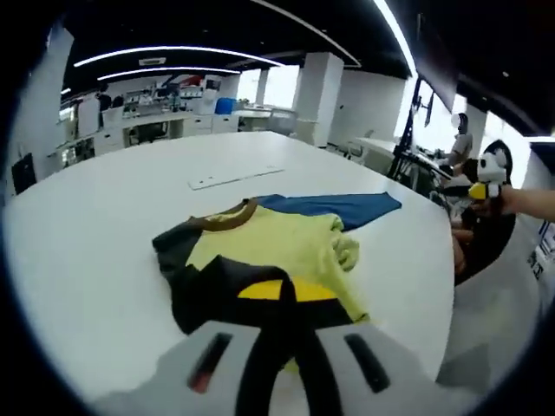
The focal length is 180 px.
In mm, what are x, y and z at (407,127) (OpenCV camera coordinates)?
(667, -420, 776)

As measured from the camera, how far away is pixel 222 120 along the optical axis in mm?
2188

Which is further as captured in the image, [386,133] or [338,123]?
[338,123]

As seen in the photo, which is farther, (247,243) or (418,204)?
(418,204)

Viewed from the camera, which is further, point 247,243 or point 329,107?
point 329,107

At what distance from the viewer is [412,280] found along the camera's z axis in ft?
0.805

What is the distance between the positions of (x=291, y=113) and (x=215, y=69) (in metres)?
5.125

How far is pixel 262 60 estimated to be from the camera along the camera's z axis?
4.442 meters

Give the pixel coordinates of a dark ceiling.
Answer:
[261, 27]

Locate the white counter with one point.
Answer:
(103,224)

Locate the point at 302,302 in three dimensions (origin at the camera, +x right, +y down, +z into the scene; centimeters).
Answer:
(0.9, 5.0, 8.5)

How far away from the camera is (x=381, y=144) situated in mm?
2308

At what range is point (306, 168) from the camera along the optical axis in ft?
2.079

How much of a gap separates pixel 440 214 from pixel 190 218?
795 millimetres

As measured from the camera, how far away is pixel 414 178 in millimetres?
1759

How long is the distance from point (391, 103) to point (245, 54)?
4408mm

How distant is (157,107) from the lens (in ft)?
8.612

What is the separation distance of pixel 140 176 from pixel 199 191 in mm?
234

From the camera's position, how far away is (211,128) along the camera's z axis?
2.132m
